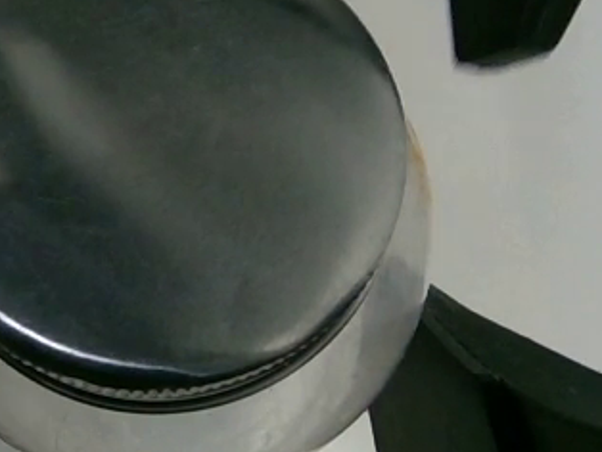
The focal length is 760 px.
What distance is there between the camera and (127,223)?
0.071 meters

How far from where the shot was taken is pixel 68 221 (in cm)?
7.1

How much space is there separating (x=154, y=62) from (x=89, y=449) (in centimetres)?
4.5

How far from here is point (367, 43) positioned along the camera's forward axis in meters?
0.084

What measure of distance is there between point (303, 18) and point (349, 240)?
0.026 metres

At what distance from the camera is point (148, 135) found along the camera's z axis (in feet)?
0.244

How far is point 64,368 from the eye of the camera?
0.069 meters

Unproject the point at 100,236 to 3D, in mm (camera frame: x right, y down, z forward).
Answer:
(-19, 1, 71)

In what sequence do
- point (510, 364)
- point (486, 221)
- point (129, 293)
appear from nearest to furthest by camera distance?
1. point (129, 293)
2. point (510, 364)
3. point (486, 221)

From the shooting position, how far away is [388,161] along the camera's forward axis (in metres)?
0.078

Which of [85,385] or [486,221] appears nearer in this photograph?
[85,385]

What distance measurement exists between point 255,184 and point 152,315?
1.6 cm

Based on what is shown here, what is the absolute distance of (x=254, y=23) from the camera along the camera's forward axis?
3.17 inches

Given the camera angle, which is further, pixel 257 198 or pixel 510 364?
pixel 510 364

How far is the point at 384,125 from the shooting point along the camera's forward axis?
0.261ft

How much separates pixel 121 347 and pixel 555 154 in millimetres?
382

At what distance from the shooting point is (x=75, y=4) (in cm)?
7.8

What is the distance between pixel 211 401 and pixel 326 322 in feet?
0.052

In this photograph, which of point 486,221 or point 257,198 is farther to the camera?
point 486,221

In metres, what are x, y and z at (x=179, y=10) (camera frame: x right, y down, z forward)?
(-0.013, -0.023, 0.080)

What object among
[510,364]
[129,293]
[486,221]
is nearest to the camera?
[129,293]

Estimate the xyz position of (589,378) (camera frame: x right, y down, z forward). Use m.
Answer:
(0.032, 0.017, 0.090)

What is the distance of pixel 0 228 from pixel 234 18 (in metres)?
0.033
